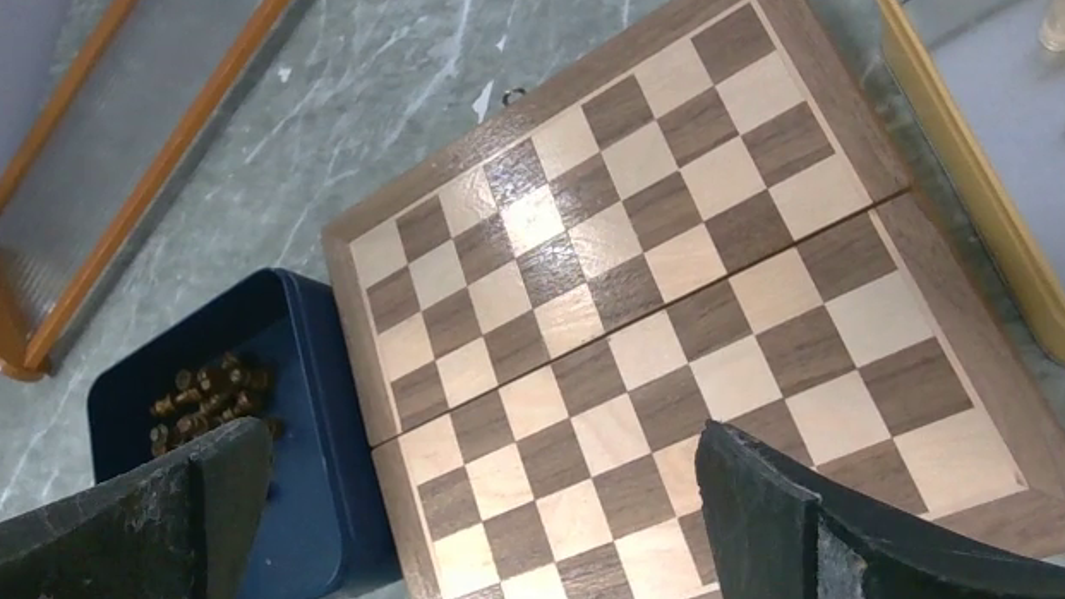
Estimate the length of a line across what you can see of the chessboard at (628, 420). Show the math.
True size ≈ 28.6 cm
Edges: (401, 555), (938, 236)
Size in the image = sqrt((938 - 401)^2 + (555 - 236)^2) = 625 px
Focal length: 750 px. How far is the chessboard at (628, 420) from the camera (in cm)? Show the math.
Distance = focal length * true size / size in the image = 750 * 28.6 / 625 = 34.3 cm
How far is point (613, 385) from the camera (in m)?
0.345
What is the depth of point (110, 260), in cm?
59.2
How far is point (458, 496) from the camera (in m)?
0.374
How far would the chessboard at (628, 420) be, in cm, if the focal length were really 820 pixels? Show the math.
Distance = focal length * true size / size in the image = 820 * 28.6 / 625 = 37.5 cm
